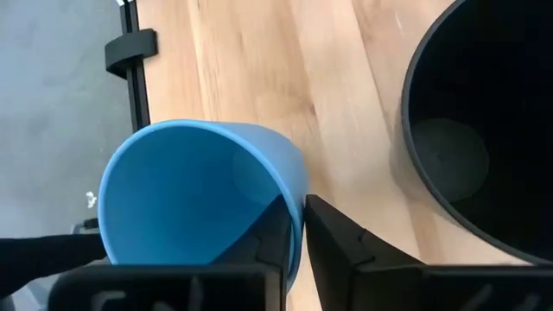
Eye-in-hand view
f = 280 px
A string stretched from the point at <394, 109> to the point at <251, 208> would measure 12.6 centimeters.
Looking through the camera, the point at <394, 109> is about 20.3 centimeters away.
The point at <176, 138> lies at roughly 11.6 centimeters from the camera.
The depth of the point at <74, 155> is 137.0 centimeters.
